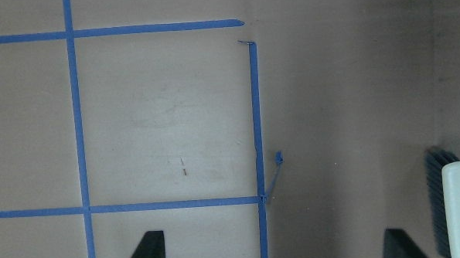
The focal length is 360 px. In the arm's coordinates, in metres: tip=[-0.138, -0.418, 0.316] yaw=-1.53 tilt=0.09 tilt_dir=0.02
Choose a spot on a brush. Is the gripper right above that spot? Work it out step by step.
Brush: at (458, 212)
Spot straight below the gripper: (260, 146)
Gap right in the image ≈ 0.235 m
Gap up in the image ≈ -0.077 m
Image right, in the arm's axes = (cos(yaw), sin(yaw)) = (cos(-1.53), sin(-1.53)) = (0.041, -0.999)
Image up, in the arm's axes = (-sin(yaw), cos(yaw)) = (0.999, 0.041)
Move = gap right × image right + gap up × image up = 0.235 × (0.041, -0.999) + (-0.077) × (0.999, 0.041) = (-0.067, -0.238) m
New position = tip + move = (-0.138, -0.418) + (-0.067, -0.238) = (-0.205, -0.656) m
Distance to move = √((-0.067)² + (-0.238)²) = 0.247 m
Lined up (within 0.02 m)? 0.247 ≥ 0.02, so no
